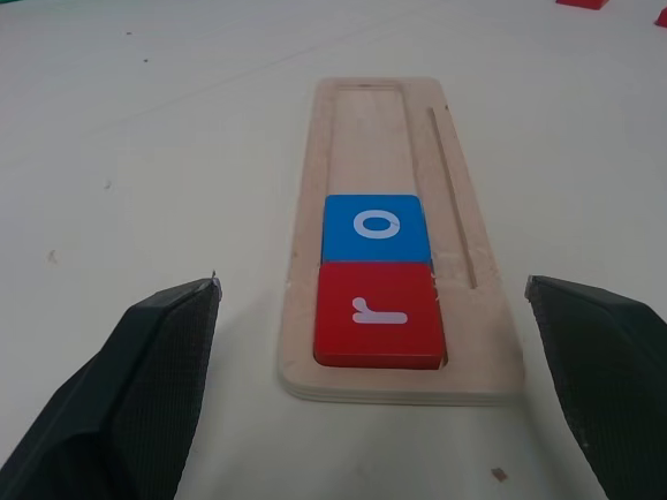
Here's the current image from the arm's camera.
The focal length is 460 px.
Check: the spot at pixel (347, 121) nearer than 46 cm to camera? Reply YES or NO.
YES
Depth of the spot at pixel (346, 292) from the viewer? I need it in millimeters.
116 mm
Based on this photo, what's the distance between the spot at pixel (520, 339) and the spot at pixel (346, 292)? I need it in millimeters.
47 mm
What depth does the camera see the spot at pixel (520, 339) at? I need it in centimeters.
11.9 cm
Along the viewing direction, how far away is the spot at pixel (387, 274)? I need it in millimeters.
120 mm
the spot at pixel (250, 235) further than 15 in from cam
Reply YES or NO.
NO
